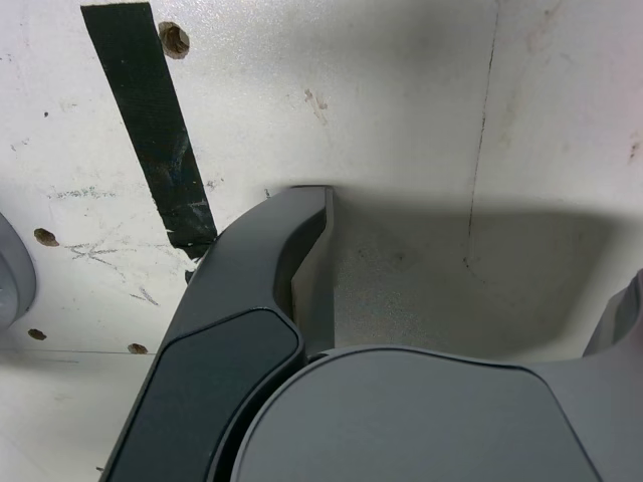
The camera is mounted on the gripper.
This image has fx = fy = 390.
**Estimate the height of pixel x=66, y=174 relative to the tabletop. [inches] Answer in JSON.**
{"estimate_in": 0.0}

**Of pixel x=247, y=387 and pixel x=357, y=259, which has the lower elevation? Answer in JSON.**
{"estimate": "pixel x=357, y=259"}

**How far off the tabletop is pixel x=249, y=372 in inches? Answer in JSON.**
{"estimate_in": 2.8}

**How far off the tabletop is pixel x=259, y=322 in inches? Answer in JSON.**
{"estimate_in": 2.4}

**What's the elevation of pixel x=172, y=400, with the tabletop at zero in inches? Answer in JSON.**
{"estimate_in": 3.0}

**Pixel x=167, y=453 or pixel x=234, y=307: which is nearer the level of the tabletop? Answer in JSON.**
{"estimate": "pixel x=234, y=307"}

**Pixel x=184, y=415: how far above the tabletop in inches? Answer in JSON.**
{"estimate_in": 3.1}

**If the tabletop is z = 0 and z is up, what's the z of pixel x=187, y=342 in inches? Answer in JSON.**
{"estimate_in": 2.6}

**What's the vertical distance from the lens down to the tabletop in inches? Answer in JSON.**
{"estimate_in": 4.3}

